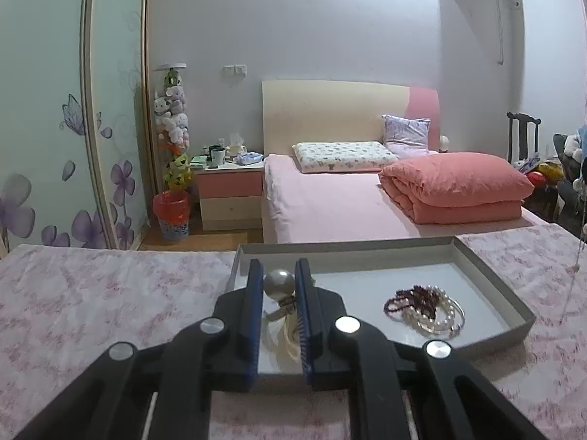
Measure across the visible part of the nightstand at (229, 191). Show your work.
Actual span ≈ 46.0 cm
Edges: (228, 163), (231, 229)
Span in pixels = √((231 - 228)² + (229 - 163)²) = 66 px
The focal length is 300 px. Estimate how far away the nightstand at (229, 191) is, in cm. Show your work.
Depth = focal length · actual span / span in pixels = 300 · 46.0 / 66 = 209.1 cm
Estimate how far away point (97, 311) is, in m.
0.289
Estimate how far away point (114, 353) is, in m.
0.061
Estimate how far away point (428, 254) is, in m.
0.392
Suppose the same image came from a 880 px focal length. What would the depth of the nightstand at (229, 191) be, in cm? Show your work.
Depth = focal length · actual span / span in pixels = 880 · 46.0 / 66 = 613.3 cm
